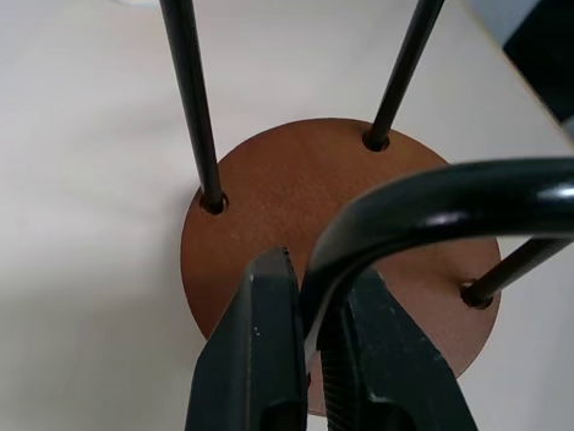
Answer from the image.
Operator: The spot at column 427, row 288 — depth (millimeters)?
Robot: 136mm
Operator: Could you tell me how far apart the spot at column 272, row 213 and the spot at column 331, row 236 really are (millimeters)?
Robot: 86mm
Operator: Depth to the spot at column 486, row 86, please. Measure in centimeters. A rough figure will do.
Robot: 24cm
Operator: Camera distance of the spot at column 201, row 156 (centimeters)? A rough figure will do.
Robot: 12cm
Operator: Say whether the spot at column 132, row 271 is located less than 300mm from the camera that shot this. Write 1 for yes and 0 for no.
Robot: 1
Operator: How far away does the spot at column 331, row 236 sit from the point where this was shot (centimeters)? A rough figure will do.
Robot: 6cm
